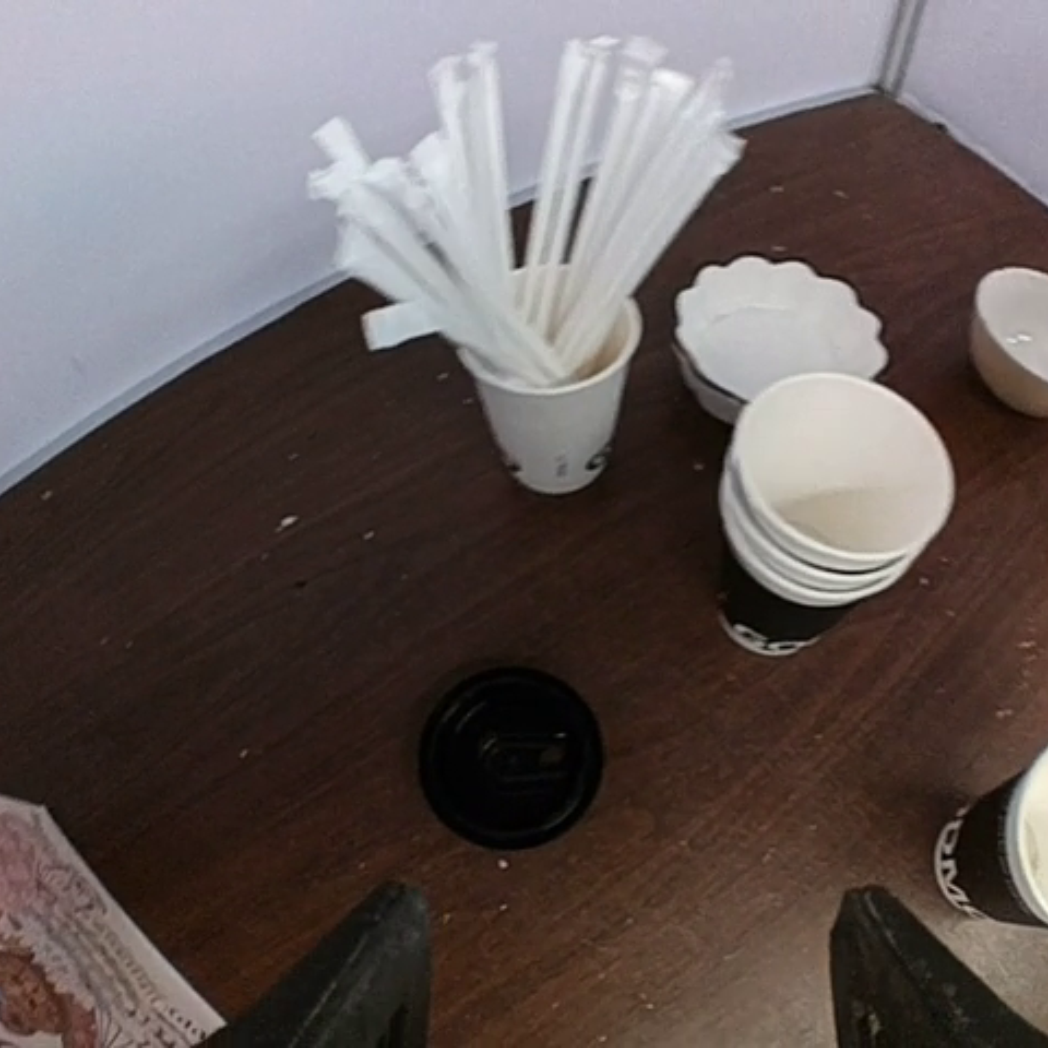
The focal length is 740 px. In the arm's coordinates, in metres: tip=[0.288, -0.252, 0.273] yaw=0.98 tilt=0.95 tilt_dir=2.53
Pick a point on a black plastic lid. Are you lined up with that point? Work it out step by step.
Black plastic lid: pixel (509, 743)
Spot straight below the gripper: (614, 929)
Offset right in the picture ≈ -0.052 m
Offset up in the picture ≈ 0.090 m
Picture right, in the arm's axes = (cos(yaw), sin(yaw)) = (cos(0.98), sin(0.98)) = (0.557, 0.830)
Picture up, in the arm's axes = (-sin(yaw), cos(yaw)) = (-0.830, 0.557)
Move = offset right × picture right + offset up × picture up = -0.052 × (0.557, 0.830) + 0.090 × (-0.830, 0.557) = (-0.104, 0.007) m
New position = tip + move = (0.288, -0.252) + (-0.104, 0.007) = (0.184, -0.245) m
Distance to move = √((-0.104)² + 0.007²) = 0.104 m
Lined up (within 0.02 m)? 0.104 ≥ 0.02, so no
